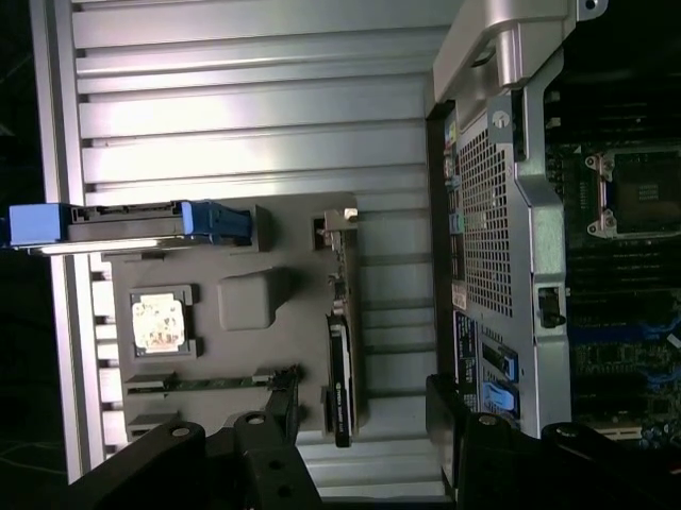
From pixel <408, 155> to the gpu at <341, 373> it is 19.5 centimeters.
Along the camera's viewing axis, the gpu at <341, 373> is 29.2 centimeters out.
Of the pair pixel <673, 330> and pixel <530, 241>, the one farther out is pixel <673, 330>.
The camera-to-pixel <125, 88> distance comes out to 37.1 centimeters.
